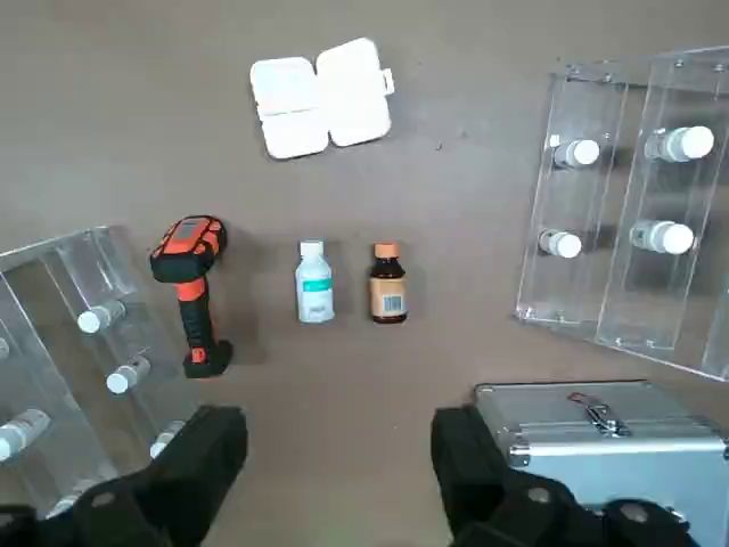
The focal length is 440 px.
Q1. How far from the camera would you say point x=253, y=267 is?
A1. Around 58.0 centimeters.

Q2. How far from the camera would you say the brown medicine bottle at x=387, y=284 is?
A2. Around 54.3 centimeters.

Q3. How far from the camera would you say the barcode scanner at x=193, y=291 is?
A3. Around 50.7 centimeters.

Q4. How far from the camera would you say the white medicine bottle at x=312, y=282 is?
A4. Around 54.1 centimeters.

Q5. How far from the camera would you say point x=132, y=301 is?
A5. Around 59.1 centimeters.

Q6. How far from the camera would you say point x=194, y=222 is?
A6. Around 54.2 centimeters.

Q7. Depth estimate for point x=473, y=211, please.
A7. About 56.4 centimeters.

